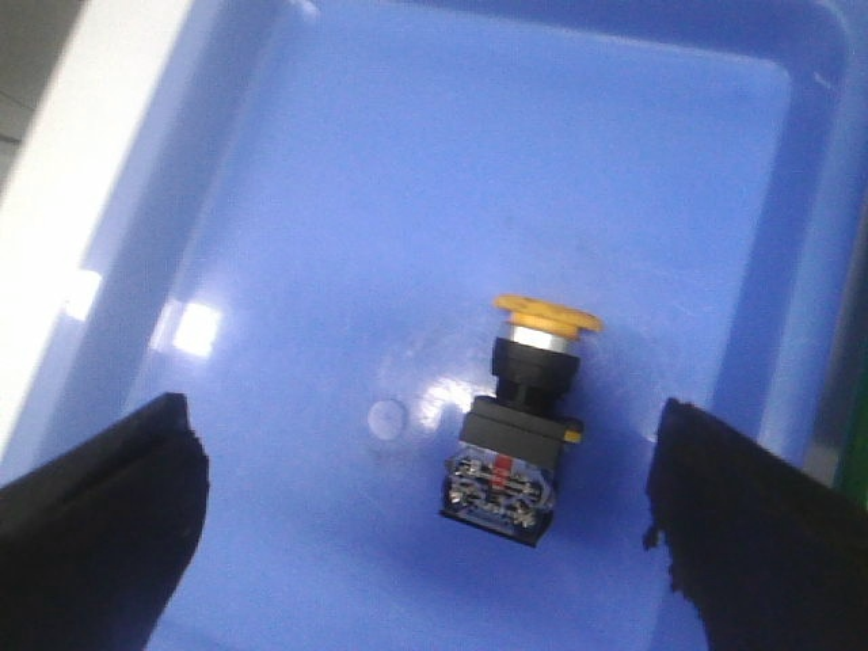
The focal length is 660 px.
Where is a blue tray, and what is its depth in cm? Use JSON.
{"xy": [366, 168], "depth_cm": 28.0}
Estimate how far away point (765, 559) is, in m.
0.07
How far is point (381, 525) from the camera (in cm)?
25.1
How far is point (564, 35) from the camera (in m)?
0.27
